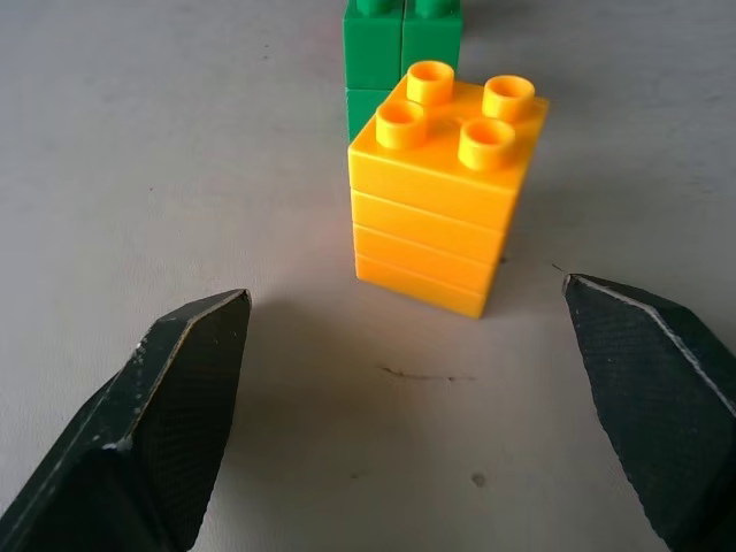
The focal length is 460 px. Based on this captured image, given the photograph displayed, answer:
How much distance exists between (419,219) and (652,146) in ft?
0.312

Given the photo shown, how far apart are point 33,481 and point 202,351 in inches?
1.06

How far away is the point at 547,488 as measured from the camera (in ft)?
0.268

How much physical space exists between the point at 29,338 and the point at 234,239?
0.051 metres

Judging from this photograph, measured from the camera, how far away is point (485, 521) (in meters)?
0.079

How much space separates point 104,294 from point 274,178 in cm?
5.5

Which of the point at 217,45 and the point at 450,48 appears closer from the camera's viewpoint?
the point at 450,48

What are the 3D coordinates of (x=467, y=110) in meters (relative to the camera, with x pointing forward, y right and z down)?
(0.089, 0.019, -0.033)

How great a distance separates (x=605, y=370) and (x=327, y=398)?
53 millimetres

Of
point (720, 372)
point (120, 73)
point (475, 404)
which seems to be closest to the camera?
point (720, 372)

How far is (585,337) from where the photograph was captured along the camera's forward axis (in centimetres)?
8.6

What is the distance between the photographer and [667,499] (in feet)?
0.212

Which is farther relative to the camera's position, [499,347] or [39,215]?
[39,215]

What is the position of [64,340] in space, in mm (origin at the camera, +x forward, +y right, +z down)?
(102, -69, 14)

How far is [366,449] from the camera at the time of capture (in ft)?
0.283

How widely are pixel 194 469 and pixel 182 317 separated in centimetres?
2.4

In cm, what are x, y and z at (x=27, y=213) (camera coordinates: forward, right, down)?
(12.7, -9.7, -1.8)

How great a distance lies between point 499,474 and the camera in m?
0.084

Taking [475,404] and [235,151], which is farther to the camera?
[235,151]

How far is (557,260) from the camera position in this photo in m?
0.110

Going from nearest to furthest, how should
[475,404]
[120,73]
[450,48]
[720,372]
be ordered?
[720,372] → [475,404] → [450,48] → [120,73]

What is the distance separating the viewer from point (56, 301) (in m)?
0.108

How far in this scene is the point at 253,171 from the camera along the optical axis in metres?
0.135
